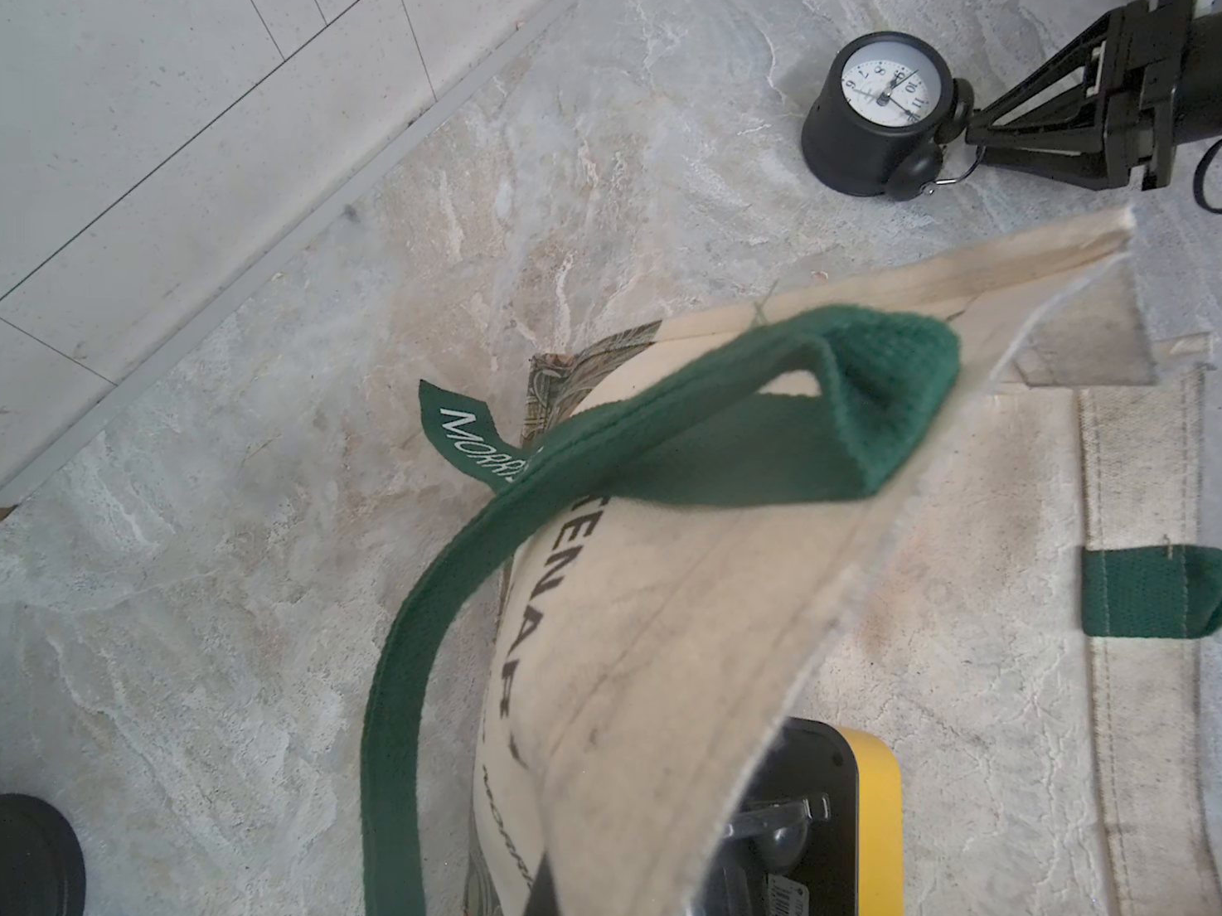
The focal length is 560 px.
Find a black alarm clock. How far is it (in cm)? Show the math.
Location: (884, 120)
Endpoints: (823, 88), (944, 147)
Size in pixels = √((944 - 823)² + (147 - 88)²) = 135 px
True size ≈ 8.9 cm
Distance = focal length · true size / size in pixels = 560 · 8.9 / 135 = 36.9 cm
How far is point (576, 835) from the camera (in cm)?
6.2
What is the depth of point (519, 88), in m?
0.433
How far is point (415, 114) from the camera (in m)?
0.430
